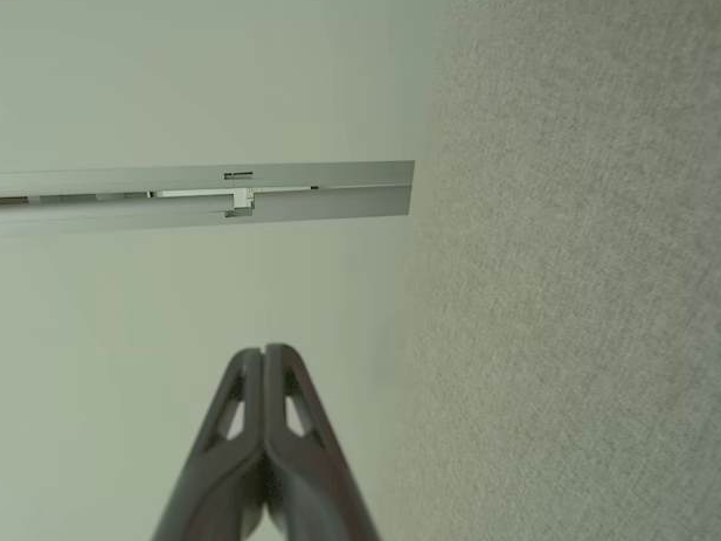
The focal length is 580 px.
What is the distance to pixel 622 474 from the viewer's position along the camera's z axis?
0.677 feet

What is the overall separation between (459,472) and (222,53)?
51.2 cm

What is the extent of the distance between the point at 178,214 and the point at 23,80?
234 mm

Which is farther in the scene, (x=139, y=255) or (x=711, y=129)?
(x=139, y=255)

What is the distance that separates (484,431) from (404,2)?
512mm

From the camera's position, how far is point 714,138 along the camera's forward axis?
0.569ft

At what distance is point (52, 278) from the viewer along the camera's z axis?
72.7 cm

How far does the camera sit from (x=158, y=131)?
662 mm

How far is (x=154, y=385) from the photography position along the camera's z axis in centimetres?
84.4

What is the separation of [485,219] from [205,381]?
0.65m

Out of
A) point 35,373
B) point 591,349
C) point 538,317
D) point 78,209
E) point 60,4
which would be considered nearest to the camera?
point 591,349

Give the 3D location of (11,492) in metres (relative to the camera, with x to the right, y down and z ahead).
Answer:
(-0.610, 0.392, 0.898)

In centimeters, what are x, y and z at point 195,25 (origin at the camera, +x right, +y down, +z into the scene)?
(-17.6, -26.4, 61.7)

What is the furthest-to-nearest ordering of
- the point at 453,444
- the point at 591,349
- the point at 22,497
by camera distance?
the point at 22,497
the point at 453,444
the point at 591,349

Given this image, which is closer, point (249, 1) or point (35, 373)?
point (249, 1)

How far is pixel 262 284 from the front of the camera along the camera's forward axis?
79.9cm

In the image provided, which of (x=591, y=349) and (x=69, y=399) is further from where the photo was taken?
(x=69, y=399)

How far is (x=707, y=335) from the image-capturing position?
0.17m

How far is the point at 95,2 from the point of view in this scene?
0.58 m

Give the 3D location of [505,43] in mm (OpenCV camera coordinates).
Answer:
(63, -101, 284)

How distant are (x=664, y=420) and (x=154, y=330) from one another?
0.72 m

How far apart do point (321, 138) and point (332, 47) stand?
0.10 meters

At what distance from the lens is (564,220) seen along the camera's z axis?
9.33 inches
